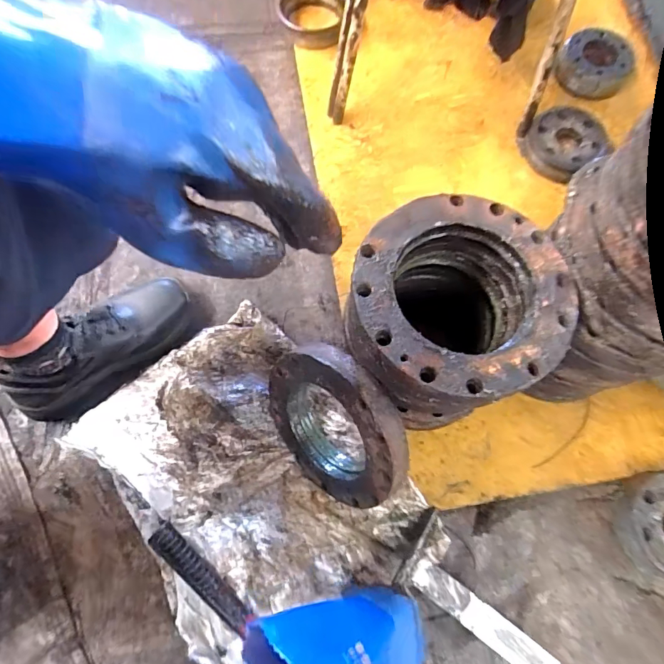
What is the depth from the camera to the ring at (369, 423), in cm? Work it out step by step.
Edges: (292, 349), (388, 499)
Actual size parallel to the image plane ≈ 20.9 cm
Size in the image = √((388 - 292)² + (499 - 349)²) = 178 px
Focal length ≈ 450 px
Depth = focal length × actual size / size in the image = 450 × 20.9 / 178 = 52.8 cm
